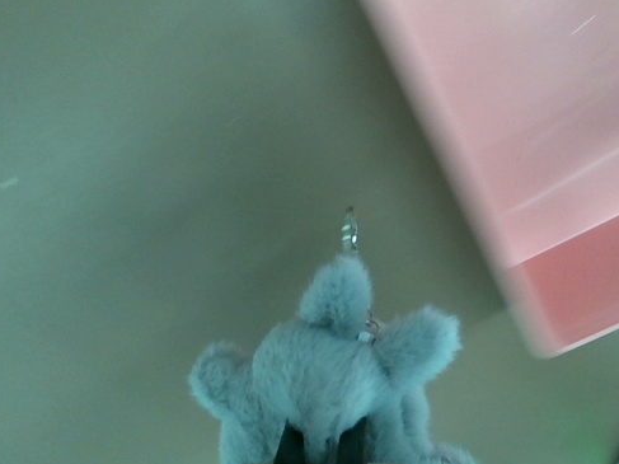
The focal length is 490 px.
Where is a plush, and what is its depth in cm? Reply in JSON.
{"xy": [331, 368], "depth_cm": 15.6}
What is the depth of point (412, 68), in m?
0.327
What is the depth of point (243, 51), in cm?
31.4
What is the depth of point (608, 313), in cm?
34.5
